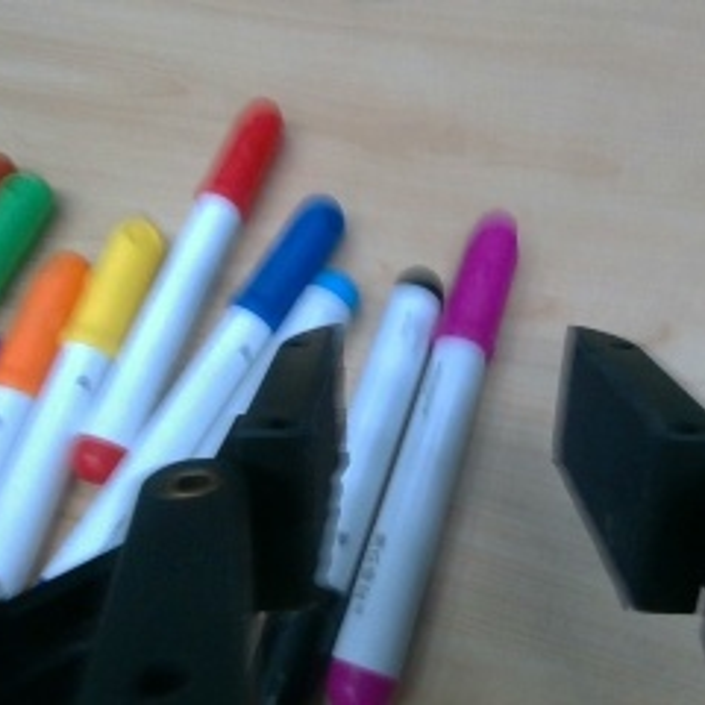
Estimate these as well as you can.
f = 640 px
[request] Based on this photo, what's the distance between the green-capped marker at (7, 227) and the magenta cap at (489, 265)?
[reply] About 0.15 m, straight-line.
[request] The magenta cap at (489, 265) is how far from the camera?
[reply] I'd estimate 0.18 m.
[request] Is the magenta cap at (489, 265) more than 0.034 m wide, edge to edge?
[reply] no
